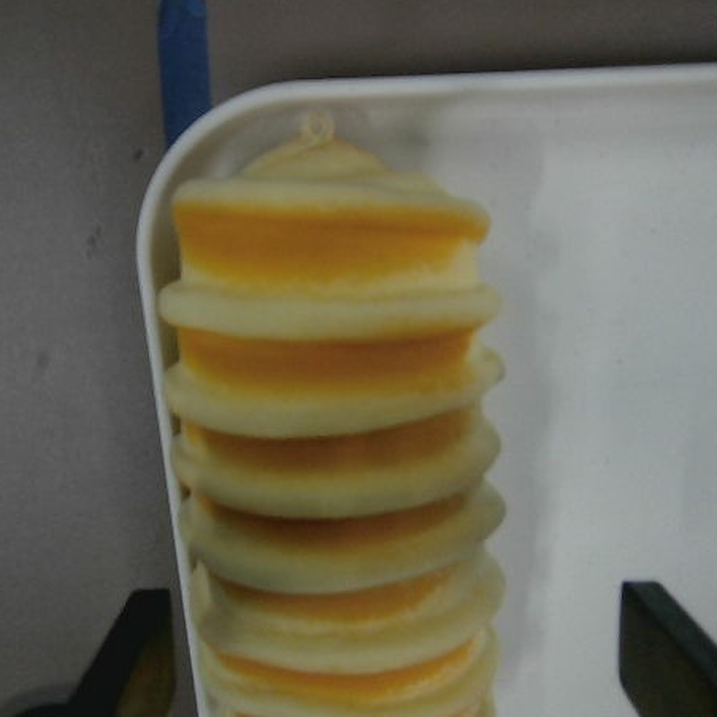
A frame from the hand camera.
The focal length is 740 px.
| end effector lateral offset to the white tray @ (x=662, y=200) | Right by 6 cm |
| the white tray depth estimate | 15 cm |
